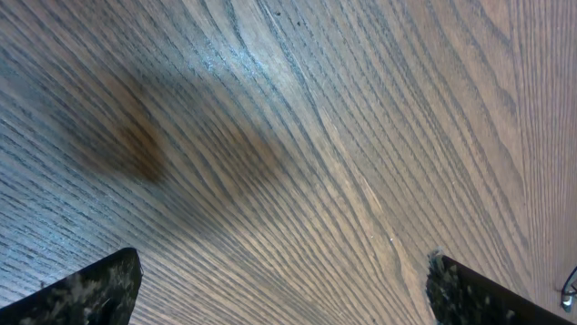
A straight line from the surface at (98, 195) to the surface at (502, 45) would be 22.2 cm long.
From the lens, the surface at (498, 298) is about 6.7 cm away.
When the surface at (549, 137) and the surface at (98, 195) are compared by camera distance, the farther is the surface at (549, 137).
Relative to the surface at (66, 98), the surface at (501, 228) is further back by 16.7 cm.
